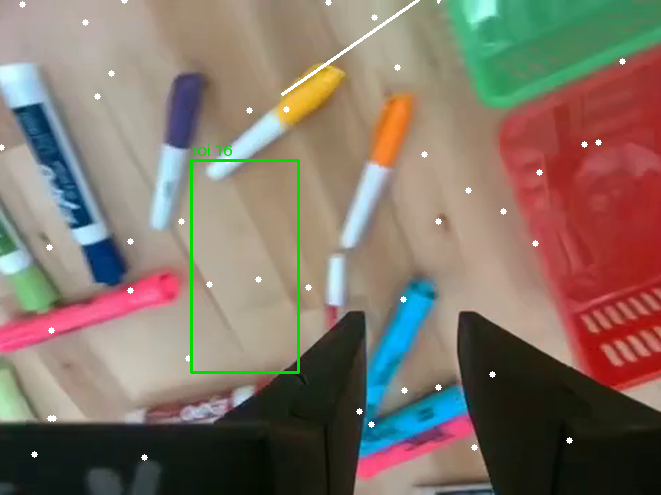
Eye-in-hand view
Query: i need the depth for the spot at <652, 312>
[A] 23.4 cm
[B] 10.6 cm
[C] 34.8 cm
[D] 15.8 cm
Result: [A] 23.4 cm
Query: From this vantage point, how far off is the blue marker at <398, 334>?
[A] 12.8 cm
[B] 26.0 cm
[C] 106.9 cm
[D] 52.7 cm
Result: [B] 26.0 cm
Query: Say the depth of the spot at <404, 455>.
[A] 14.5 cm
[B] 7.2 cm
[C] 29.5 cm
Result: [C] 29.5 cm
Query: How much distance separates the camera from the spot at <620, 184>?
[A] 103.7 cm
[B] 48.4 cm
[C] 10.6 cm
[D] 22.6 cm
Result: [D] 22.6 cm
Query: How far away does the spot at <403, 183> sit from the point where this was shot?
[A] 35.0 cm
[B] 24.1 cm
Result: [B] 24.1 cm
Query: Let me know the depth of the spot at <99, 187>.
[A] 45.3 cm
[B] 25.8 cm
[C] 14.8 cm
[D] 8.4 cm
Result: [B] 25.8 cm
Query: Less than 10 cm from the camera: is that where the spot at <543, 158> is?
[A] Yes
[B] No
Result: [B] No
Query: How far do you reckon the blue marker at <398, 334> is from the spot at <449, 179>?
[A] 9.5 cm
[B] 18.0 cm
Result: [A] 9.5 cm
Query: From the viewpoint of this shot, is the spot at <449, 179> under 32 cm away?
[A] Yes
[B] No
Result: [A] Yes
